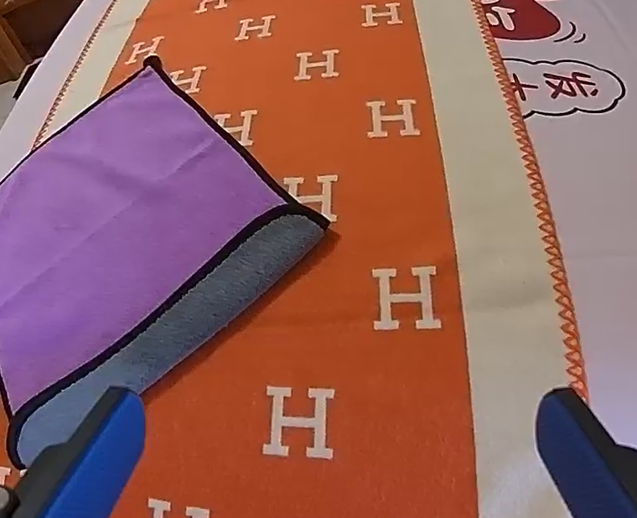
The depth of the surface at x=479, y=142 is 39.8 centimeters.
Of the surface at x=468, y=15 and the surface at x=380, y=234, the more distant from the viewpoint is the surface at x=468, y=15.
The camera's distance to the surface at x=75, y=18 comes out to 71.5 centimeters.
